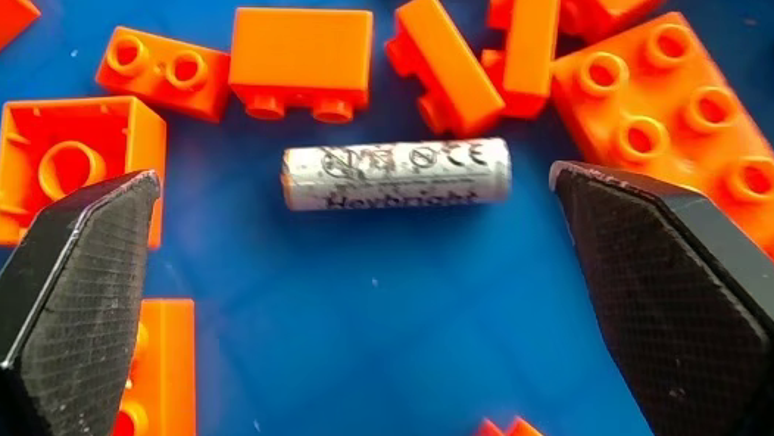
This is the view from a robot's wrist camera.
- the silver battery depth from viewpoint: 4.7 inches
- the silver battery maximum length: 1.9 inches
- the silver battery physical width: 0.5 inches
